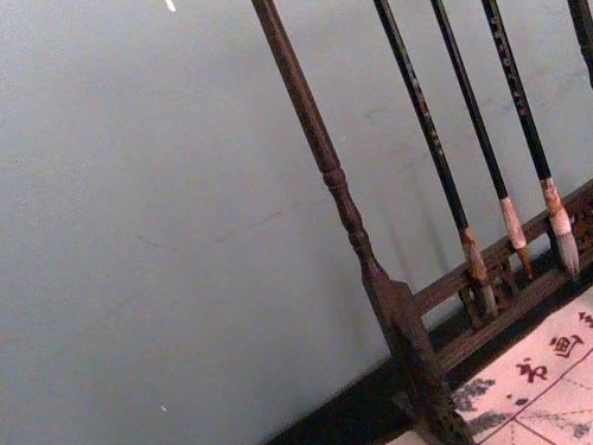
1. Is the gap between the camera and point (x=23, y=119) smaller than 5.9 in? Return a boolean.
False
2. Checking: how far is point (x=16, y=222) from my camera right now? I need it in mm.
329 mm.
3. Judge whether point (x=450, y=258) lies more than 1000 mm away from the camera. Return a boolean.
False
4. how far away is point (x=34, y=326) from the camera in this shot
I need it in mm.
347 mm.
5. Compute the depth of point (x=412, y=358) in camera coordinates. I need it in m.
0.258 m.
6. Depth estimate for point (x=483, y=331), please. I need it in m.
0.290 m.
